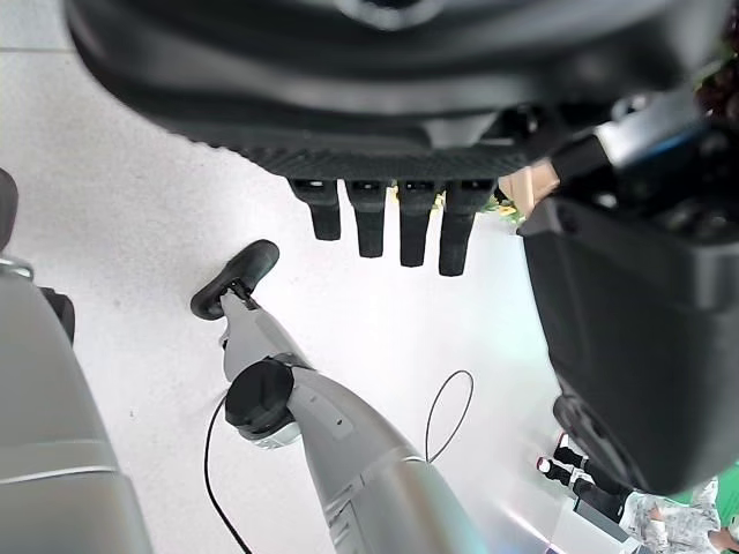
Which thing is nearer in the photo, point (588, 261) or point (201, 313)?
point (588, 261)

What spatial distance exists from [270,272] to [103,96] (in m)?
0.365

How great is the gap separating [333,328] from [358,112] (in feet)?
2.671

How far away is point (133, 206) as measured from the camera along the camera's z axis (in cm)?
56.0

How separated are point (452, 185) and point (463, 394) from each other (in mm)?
1415

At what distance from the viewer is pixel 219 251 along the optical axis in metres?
0.654

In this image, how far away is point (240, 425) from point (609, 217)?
1.342 feet

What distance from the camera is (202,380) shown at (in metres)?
0.700

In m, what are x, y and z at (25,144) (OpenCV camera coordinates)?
(-0.475, -0.188, 0.463)

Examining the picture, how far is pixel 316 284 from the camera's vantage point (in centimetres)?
79.0

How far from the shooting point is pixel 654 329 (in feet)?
0.226

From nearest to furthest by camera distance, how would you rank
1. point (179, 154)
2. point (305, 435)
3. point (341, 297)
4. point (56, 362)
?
1. point (56, 362)
2. point (305, 435)
3. point (179, 154)
4. point (341, 297)

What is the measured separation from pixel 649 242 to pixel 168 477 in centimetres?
89.1

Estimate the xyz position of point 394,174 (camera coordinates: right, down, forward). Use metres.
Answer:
(0.002, -0.028, 0.088)

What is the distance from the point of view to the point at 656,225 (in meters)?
0.062

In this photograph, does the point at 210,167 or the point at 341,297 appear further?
the point at 341,297

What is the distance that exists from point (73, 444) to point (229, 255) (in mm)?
560

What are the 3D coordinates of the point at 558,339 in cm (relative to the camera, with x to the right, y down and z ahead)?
(4.5, 1.4, 9.2)

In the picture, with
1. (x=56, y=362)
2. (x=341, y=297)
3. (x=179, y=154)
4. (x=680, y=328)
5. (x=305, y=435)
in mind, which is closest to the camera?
(x=680, y=328)

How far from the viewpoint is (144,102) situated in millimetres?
54

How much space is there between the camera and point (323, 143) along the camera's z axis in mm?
65

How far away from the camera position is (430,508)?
24.3 cm

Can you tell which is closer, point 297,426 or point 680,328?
point 680,328
